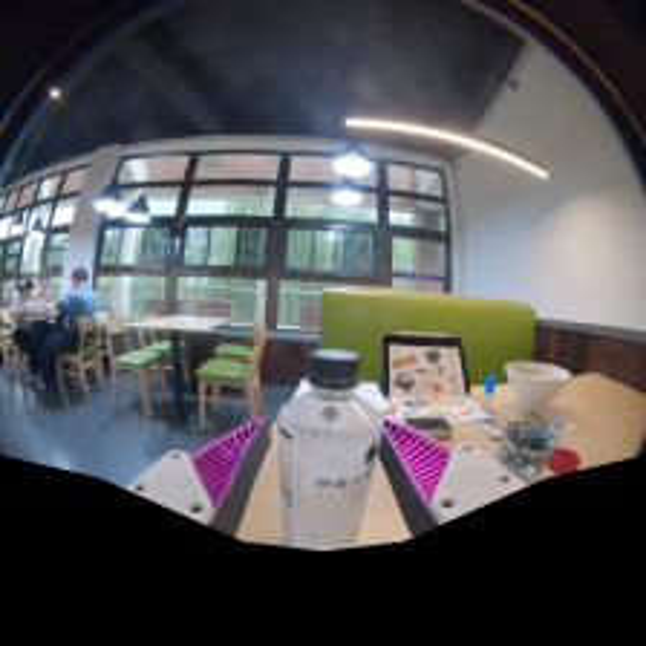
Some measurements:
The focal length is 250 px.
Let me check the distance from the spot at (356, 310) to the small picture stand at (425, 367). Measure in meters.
0.481

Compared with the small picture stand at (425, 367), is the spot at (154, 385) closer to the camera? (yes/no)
no

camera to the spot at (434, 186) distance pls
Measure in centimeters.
296.5

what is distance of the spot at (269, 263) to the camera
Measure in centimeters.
288.2

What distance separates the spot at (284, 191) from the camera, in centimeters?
283.3

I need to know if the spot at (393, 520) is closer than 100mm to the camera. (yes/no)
no

